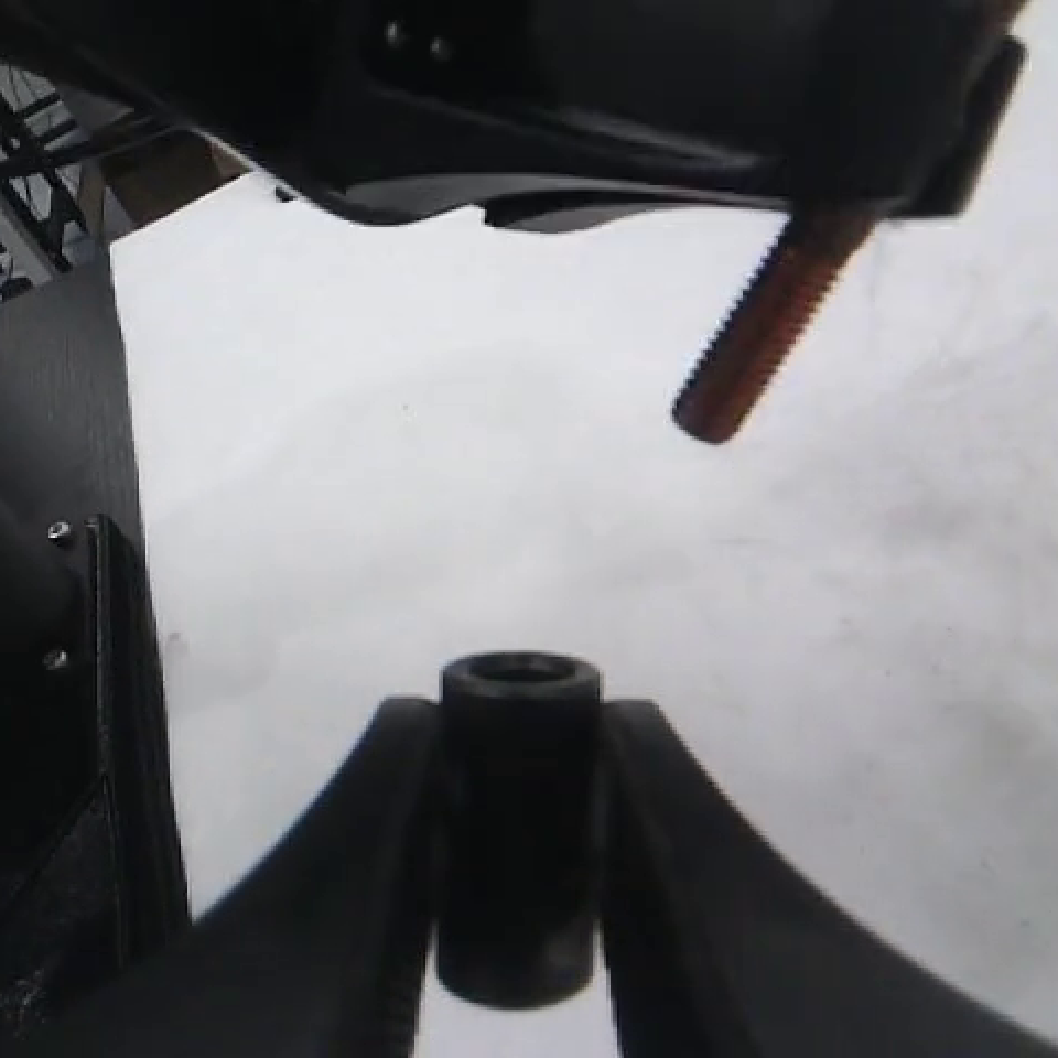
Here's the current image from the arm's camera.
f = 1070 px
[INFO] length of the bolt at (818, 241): 33 mm.
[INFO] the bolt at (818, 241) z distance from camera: 122 mm.
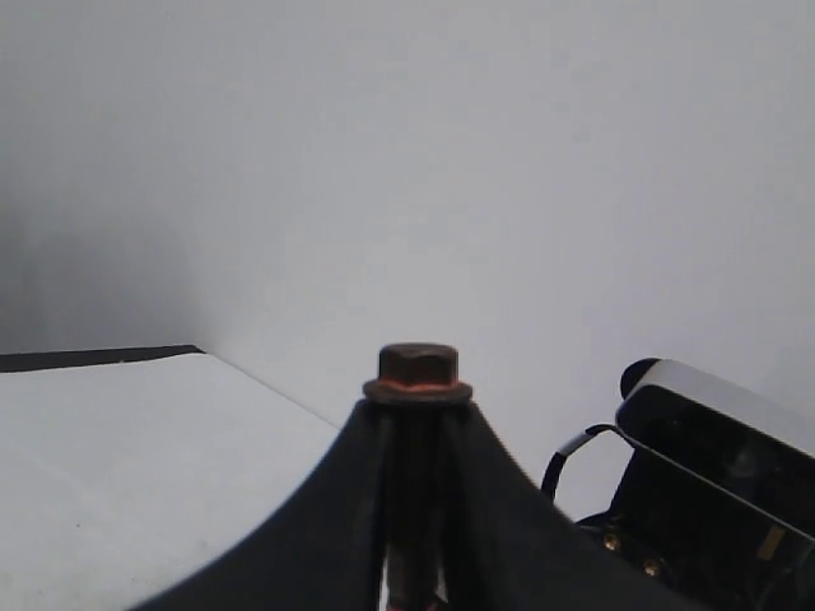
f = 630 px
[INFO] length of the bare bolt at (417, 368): 14 mm.
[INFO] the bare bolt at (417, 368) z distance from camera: 110 mm.
